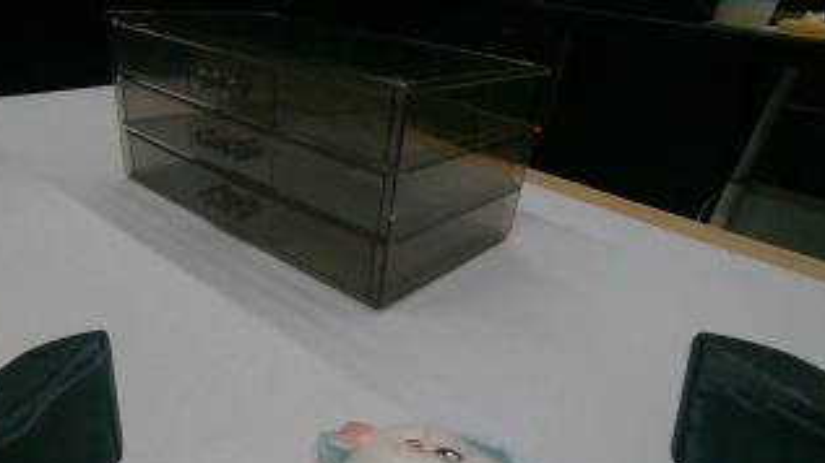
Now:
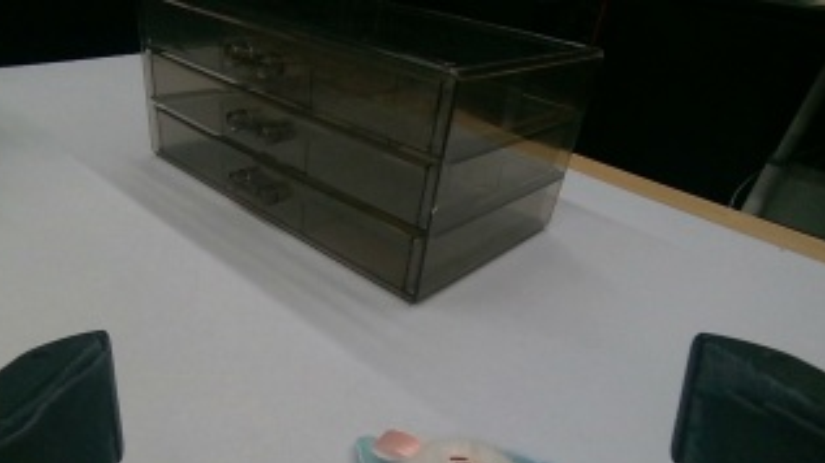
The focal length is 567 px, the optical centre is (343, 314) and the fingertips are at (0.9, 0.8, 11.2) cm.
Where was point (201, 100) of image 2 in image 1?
[173, 123]
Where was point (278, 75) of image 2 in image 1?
[243, 96]
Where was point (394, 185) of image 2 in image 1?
[356, 197]
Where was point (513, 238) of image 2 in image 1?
[476, 246]
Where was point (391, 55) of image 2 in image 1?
[348, 73]
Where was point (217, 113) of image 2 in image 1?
[186, 134]
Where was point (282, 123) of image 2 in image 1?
[248, 141]
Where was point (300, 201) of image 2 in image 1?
[268, 216]
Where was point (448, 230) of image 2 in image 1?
[409, 237]
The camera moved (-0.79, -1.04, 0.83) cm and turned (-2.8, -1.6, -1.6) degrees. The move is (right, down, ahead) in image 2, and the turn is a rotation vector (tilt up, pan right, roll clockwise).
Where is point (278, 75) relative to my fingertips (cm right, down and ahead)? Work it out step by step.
Match in image 1: (243, 96)
Lens distortion: small
Without the rotation = (243, 96) rotated by (2.8, 1.6, 1.6) degrees = (264, 62)
Parallax in x = 264 - 278 = -14 px
Pixels from centre = 264 - 343 = -79 px
Depth = (focal length * move right - pixels from centre * move ahead) / parallax = (567 * (-0.79) - (-79) * 0.83) / (-14) = (-447.93 - (-65.57)) / (-14) = -382.36 / (-14) = 27.3 cm
Right of the camera = (x - centre x) * depth / focal length = (278 - 343) * 27.3 / 567 = -3.1 cm
Down from the camera = (y - centre y) * depth / focal length = (75 - 314) * 27.3 / 567 = -11.5 cm
Offset = (right, down, depth) - fingertips = (-3.1, -11.5, 27.3) - (0.9, 0.8, 11.2) = (-4.0, -12.3, 16.1) cm
Between the fingers? no
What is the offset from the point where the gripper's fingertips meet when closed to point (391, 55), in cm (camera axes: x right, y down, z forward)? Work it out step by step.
Match in image 1: (348, 73)
Lens distortion: small
Without the rotation = (348, 73) rotated by (2.8, 1.6, 1.6) degrees = (371, 40)
Parallax in x = 371 - 391 = -20 px
Pixels from centre = 371 - 343 = 28 px
Depth = (focal length * move right - pixels from centre * move ahead) / parallax = (567 * (-0.79) - 28 * 0.83) / (-20) = (-447.93 - 23.24) / (-20) = -471.17 / (-20) = 23.6 cm
Right of the camera = (x - centre x) * depth / focal length = (391 - 343) * 23.6 / 567 = 2.0 cm
Down from the camera = (y - centre y) * depth / focal length = (55 - 314) * 23.6 / 567 = -10.8 cm
Offset = (right, down, depth) - fingertips = (2.0, -10.8, 23.6) - (0.9, 0.8, 11.2) = (1.1, -11.6, 12.4) cm
Between the fingers? no
